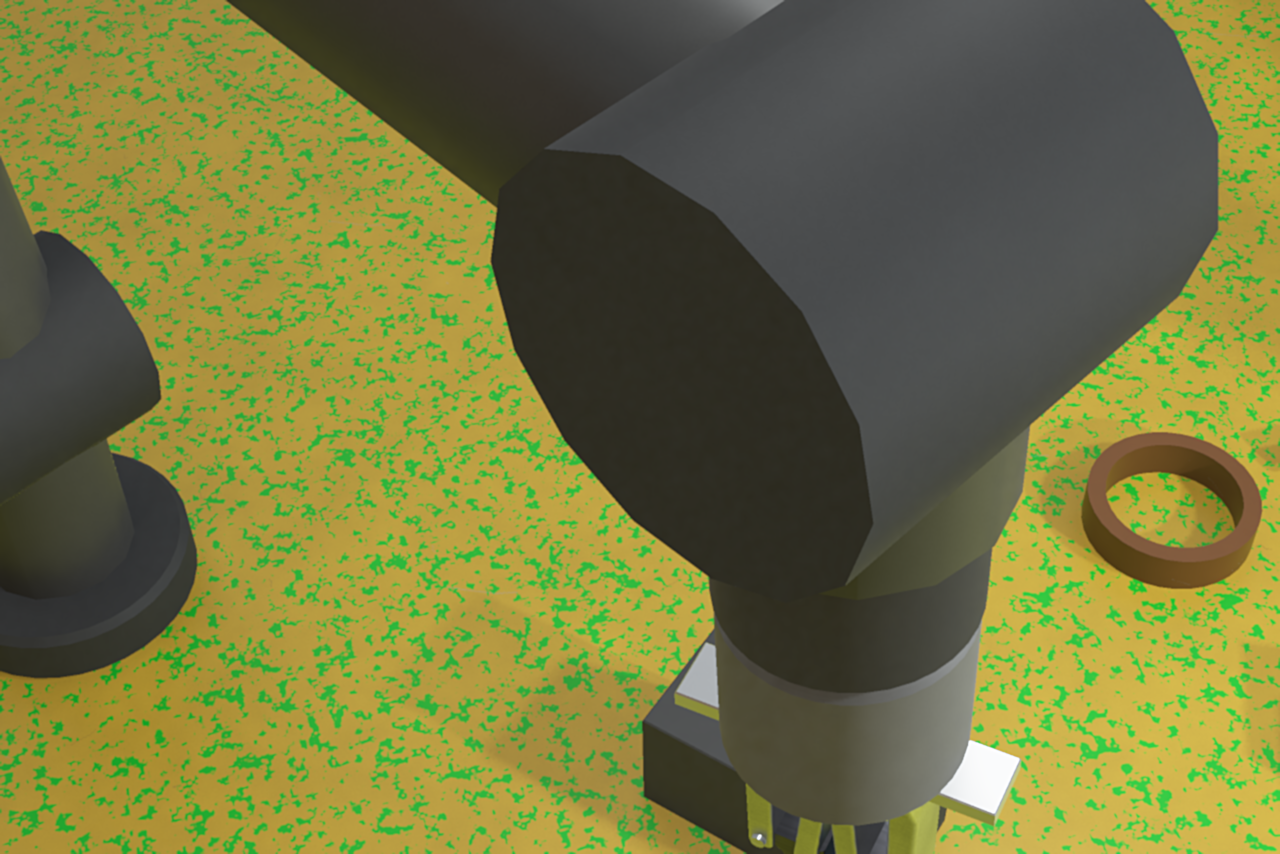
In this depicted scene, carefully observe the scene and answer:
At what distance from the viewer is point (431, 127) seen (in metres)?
0.450

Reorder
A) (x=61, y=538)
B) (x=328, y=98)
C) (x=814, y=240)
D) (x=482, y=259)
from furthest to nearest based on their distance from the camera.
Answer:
(x=328, y=98), (x=482, y=259), (x=61, y=538), (x=814, y=240)

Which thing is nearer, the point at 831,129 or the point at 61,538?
the point at 831,129

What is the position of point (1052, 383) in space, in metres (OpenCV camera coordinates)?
(0.085, -0.009, 0.409)

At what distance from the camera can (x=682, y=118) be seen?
375 mm

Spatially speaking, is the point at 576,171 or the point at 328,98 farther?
the point at 328,98

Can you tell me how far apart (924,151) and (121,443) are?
883 millimetres

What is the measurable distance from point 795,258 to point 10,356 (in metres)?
0.670

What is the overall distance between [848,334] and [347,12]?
0.161 meters

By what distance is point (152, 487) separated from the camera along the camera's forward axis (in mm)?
1109

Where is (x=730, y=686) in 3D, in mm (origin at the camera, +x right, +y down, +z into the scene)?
(23, 67, 515)

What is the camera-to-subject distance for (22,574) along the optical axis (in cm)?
104.2

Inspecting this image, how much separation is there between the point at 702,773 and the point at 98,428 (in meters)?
0.343

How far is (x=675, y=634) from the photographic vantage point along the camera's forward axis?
3.540 feet

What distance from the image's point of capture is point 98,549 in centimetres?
105.0

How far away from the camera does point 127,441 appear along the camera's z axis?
1181 mm

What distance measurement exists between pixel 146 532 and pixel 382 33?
0.689m

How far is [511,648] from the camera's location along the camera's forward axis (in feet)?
3.524

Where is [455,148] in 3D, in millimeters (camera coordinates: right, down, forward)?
(-42, -63, 448)

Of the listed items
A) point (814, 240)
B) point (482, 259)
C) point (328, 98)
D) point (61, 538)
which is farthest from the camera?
point (328, 98)

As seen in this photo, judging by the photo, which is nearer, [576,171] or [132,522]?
[576,171]

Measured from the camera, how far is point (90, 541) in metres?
1.041

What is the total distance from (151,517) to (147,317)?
0.202 m
